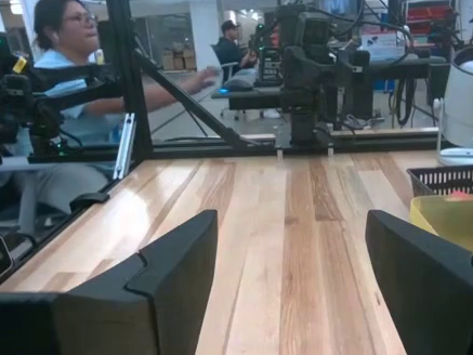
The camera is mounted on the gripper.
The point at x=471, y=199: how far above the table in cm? It's 6.4 cm up.
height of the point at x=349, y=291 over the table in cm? It's 0.0 cm up.
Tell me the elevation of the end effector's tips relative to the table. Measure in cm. The tips are 19.9 cm up.
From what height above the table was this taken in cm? It's 25.6 cm up.
